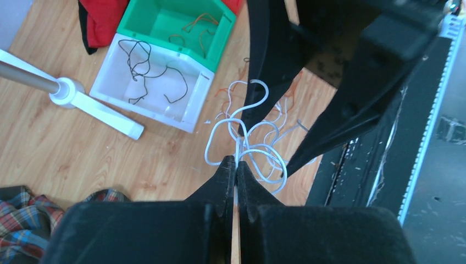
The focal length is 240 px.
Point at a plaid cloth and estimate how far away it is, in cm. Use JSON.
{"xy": [31, 215], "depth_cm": 40.7}
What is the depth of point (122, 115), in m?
0.453
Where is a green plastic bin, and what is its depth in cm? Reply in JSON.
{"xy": [154, 20], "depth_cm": 49.3}
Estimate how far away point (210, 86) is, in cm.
47.2
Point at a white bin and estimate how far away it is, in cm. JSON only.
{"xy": [115, 88], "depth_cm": 44.4}
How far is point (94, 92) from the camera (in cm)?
40.2
